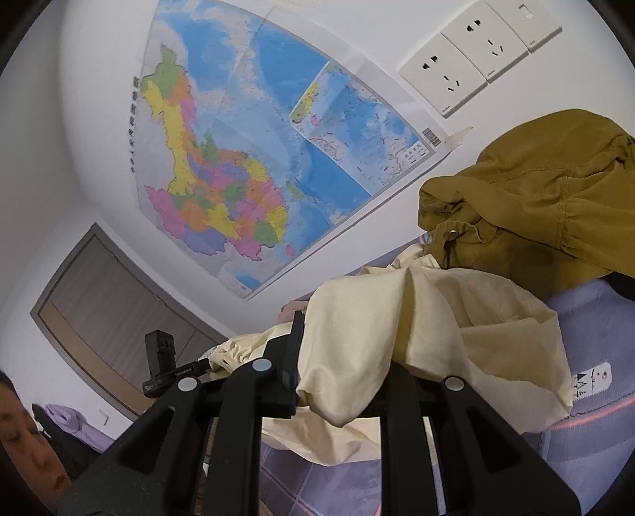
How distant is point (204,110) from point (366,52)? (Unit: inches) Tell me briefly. About 13.0 inches, straight-line.
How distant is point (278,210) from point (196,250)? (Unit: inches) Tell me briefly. About 19.8 inches, straight-line.
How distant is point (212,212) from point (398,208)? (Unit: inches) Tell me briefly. About 19.4 inches, straight-line.
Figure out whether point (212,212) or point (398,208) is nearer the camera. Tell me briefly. Point (398,208), by the look of it.
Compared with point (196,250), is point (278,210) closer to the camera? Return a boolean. true
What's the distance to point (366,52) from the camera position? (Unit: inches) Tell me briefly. That's 9.5 inches.
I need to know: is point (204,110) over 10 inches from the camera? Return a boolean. true
